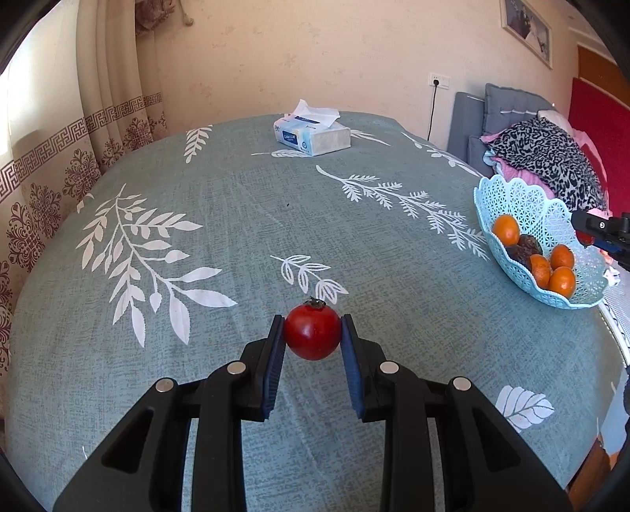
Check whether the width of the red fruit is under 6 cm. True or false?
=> True
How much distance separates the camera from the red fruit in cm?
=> Around 10.7 cm
